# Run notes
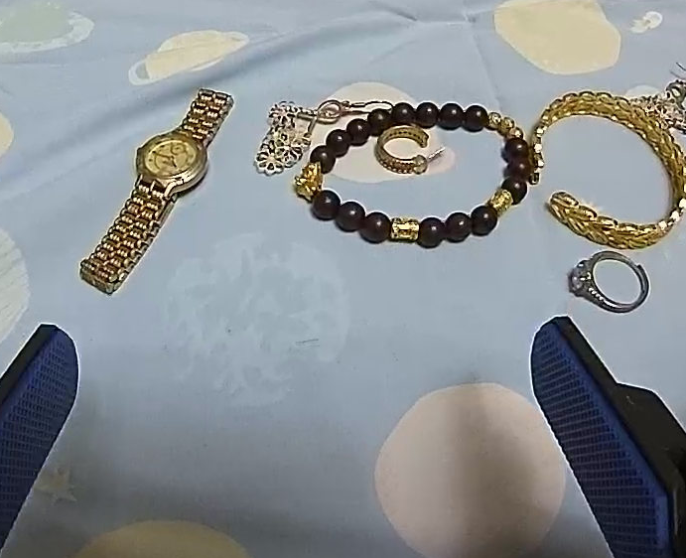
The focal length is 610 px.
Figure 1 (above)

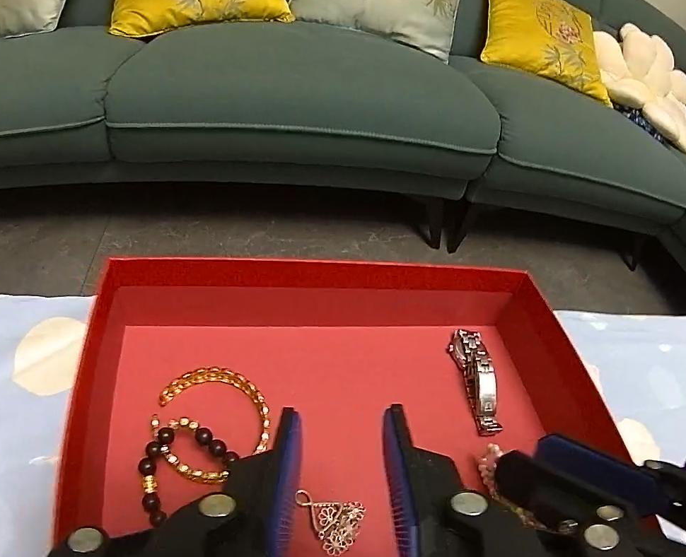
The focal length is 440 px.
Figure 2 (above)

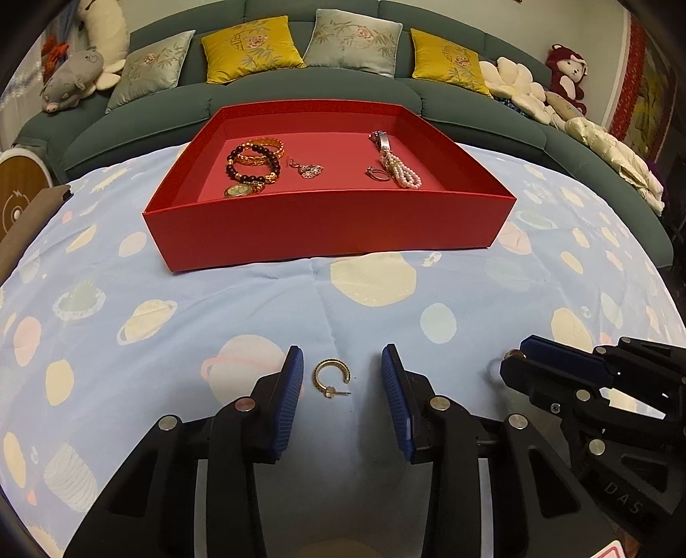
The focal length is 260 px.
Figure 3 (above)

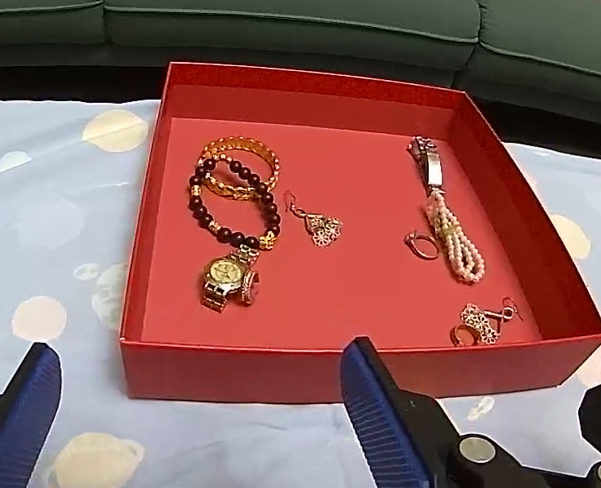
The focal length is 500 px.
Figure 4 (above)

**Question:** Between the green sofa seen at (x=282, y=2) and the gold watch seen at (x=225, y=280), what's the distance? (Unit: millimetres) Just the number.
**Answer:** 686

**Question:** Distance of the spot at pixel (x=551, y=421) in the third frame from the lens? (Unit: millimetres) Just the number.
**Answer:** 107

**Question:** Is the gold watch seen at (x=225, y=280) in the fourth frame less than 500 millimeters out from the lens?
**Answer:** yep

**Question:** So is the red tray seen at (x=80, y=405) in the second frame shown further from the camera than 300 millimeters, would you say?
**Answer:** nope

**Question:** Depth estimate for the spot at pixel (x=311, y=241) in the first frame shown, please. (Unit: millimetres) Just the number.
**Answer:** 173

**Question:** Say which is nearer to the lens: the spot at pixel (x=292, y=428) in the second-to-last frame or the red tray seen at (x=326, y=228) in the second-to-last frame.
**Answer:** spot at pixel (x=292, y=428) in the second-to-last frame

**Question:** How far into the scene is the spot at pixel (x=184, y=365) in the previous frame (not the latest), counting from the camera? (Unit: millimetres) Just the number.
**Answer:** 115

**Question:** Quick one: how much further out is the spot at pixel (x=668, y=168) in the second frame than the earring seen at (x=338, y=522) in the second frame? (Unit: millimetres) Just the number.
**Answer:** 717

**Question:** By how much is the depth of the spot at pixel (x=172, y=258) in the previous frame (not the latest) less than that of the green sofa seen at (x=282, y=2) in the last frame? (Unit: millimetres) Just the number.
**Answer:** 655

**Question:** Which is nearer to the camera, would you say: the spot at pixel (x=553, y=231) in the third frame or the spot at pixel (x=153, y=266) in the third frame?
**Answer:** spot at pixel (x=153, y=266) in the third frame

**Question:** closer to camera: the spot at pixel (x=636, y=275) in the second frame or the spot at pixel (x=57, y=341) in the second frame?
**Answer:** spot at pixel (x=57, y=341) in the second frame

